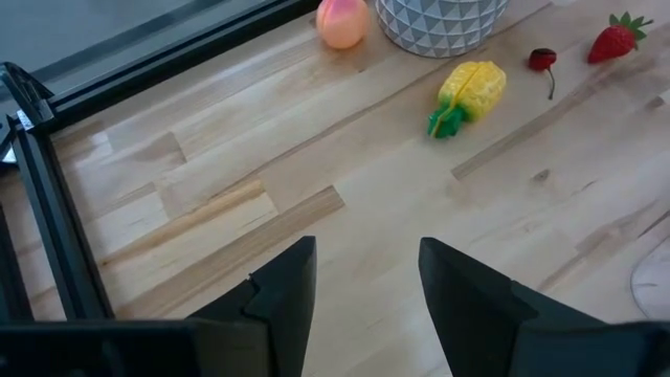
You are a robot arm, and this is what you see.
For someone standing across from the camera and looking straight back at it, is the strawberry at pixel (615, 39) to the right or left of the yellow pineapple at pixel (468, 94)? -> left
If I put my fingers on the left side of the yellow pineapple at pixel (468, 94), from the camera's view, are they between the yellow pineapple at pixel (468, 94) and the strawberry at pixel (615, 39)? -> no
